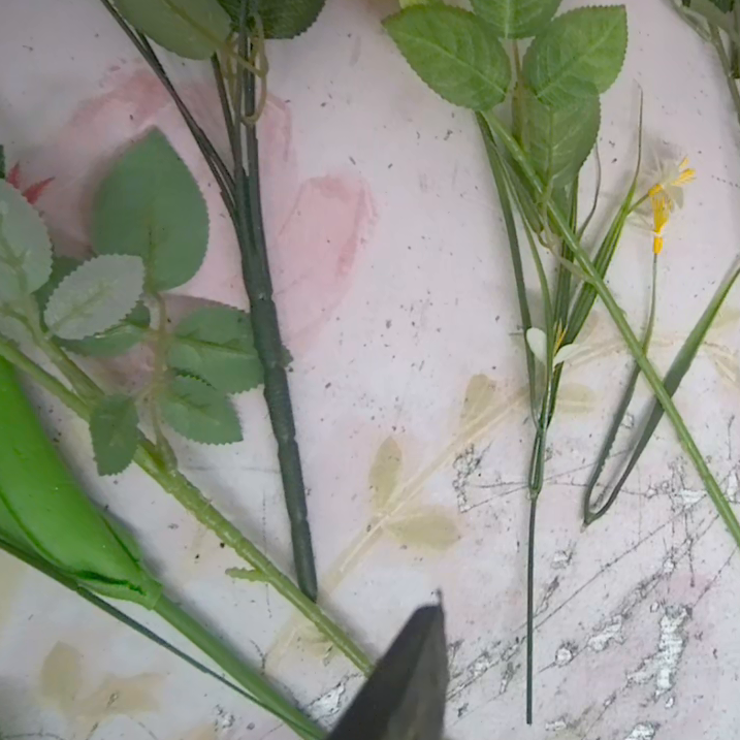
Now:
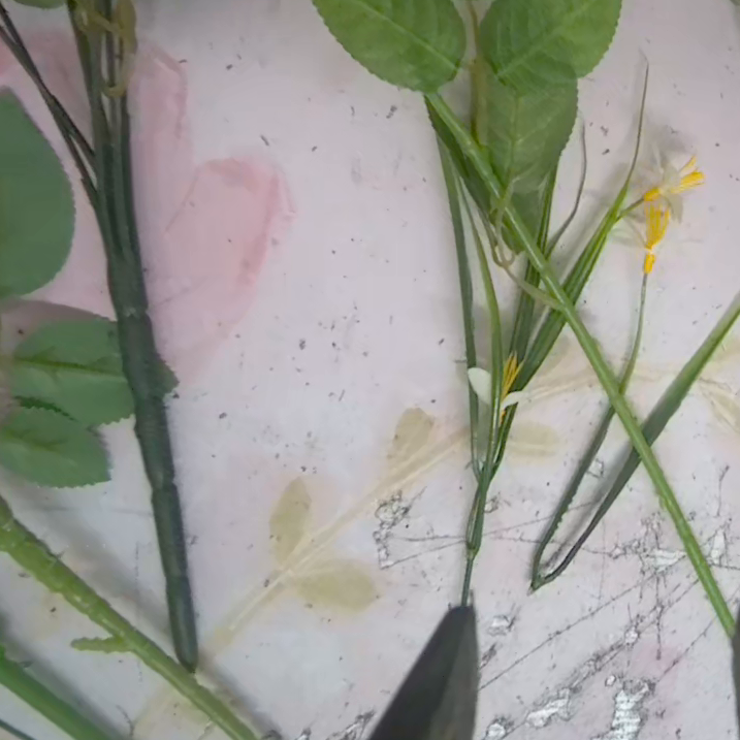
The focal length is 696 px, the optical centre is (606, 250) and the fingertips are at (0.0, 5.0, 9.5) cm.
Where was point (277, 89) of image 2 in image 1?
[359, 120]
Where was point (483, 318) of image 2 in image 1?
[534, 290]
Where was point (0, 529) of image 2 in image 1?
[168, 475]
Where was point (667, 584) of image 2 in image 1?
[693, 520]
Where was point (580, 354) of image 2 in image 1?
[609, 324]
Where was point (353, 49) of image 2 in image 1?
[429, 80]
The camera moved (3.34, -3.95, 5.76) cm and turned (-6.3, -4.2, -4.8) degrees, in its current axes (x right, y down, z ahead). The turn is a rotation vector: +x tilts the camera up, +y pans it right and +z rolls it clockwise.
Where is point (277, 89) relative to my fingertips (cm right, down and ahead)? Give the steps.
In image 1: (359, 120)
Lens distortion: small
Corrected for the turn = (359, 120) rotated by (6.3, 4.2, 4.8) degrees = (424, 24)
Parallax in x = 424 - 277 = 147 px
Pixels from centre = 424 - 606 = -182 px
Depth = (focal length · move right - pixels from centre · move ahead) / parallax = (696 · 3.34 - (-182) · 5.76) / 147 = (2324.64 - (-1048.32)) / 147 = 3372.96 / 147 = 22.9 cm
Right of the camera ≈ -10.8 cm
Down from the camera ≈ -5.0 cm
From the fingertips = (right, down, depth) - fingertips = (-10.8, -5.0, 22.9) - (0.0, 5.0, 9.5) = (-10.8, -10.0, 13.4) cm
Is that point where the fingertips would close? no
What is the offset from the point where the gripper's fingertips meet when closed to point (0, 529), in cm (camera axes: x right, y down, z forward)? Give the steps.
In image 1: (168, 475)
Lens distortion: small
Corrected for the turn = (168, 475) rotated by (6.3, 4.2, 4.8) degrees = (233, 353)
Parallax in x = 233 - 0 = 233 px
Pixels from centre = 233 - 606 = -373 px
Depth = (focal length · move right - pixels from centre · move ahead) / parallax = (696 · 3.34 - (-373) · 5.76) / 233 = (2324.64 - (-2148.48)) / 233 = 4473.12 / 233 = 19.2 cm
Right of the camera ≈ -16.8 cm
Down from the camera ≈ 7.3 cm
From the fingertips = (right, down, depth) - fingertips = (-16.8, 7.3, 19.2) - (0.0, 5.0, 9.5) = (-16.8, 2.3, 9.7) cm
Is that point where the fingertips would close? no
